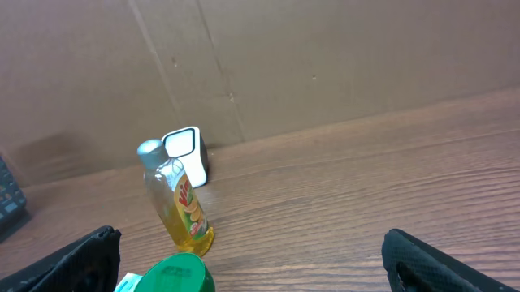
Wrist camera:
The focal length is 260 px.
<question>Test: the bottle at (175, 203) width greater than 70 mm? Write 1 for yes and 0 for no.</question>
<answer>0</answer>
